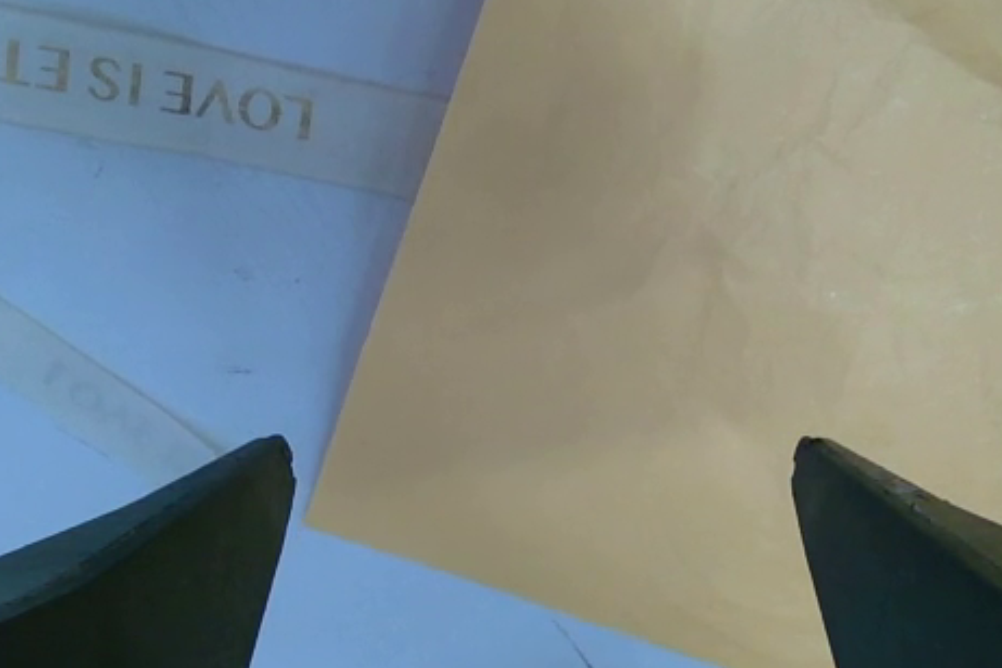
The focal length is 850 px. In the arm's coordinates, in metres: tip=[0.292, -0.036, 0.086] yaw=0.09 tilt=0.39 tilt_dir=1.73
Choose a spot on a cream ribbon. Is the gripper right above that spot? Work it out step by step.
Cream ribbon: pixel (113, 85)
Where the gripper would land: (551, 286)
Offset right in the image ~ -0.100 m
Offset up in the image ~ 0.049 m
Image right, in the arm's axes = (cos(yaw), sin(yaw)) = (cos(0.09), sin(0.09)) = (0.996, 0.090)
Image up, in the arm's axes = (-sin(yaw), cos(yaw)) = (-0.090, 0.996)
Move = offset right * image right + offset up * image up = -0.100 * (0.996, 0.090) + 0.049 * (-0.090, 0.996) = (-0.104, 0.040) m
Goal = tip + move = (0.292, -0.036) + (-0.104, 0.040) = (0.188, 0.004) m
Distance to move = sqrt((-0.104)**2 + 0.040**2) = 0.111 m
Lined up (within 0.02 m)? 0.111 >= 0.02, so no
